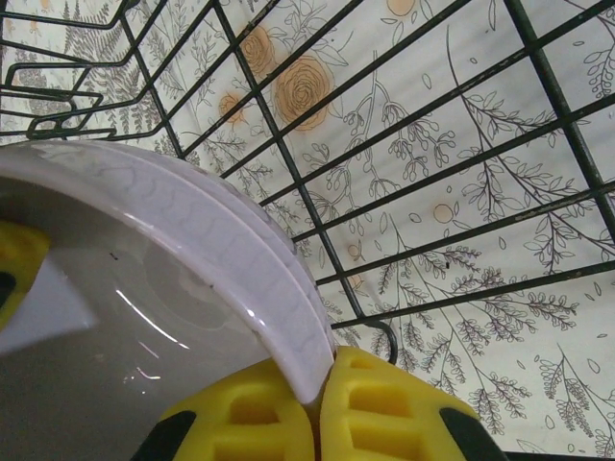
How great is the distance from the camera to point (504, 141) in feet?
0.492

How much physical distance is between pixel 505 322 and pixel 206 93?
0.714ft

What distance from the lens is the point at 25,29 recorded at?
0.368 metres

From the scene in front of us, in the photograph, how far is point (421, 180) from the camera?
0.573ft

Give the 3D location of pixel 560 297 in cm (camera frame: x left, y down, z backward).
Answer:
(-10.3, 2.7, -15.3)

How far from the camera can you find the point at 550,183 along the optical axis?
145 mm

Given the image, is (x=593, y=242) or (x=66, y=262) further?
(x=593, y=242)

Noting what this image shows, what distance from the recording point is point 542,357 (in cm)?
16.4

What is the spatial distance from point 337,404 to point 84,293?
0.094 metres

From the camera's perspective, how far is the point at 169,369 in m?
0.126

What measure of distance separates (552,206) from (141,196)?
0.488ft

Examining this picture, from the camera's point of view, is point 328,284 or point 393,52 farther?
point 328,284

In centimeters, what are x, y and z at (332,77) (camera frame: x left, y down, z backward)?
(-1.1, -7.7, -18.7)

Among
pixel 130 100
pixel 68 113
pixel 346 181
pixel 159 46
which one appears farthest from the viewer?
pixel 68 113

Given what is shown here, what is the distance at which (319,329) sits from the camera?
0.079 meters

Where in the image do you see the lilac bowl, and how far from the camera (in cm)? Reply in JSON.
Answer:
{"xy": [144, 288], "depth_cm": 12.0}

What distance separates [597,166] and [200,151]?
0.224 m

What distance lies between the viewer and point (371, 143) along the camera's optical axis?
0.184m
